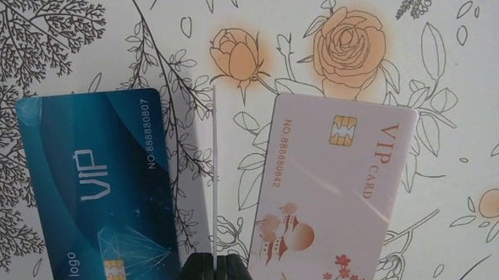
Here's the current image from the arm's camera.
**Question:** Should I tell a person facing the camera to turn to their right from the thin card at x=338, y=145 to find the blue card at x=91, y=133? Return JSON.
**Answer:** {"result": "yes"}

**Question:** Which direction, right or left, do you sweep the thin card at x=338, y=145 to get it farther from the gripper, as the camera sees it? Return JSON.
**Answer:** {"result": "right"}

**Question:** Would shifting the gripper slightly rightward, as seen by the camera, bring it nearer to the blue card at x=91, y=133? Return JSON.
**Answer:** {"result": "no"}

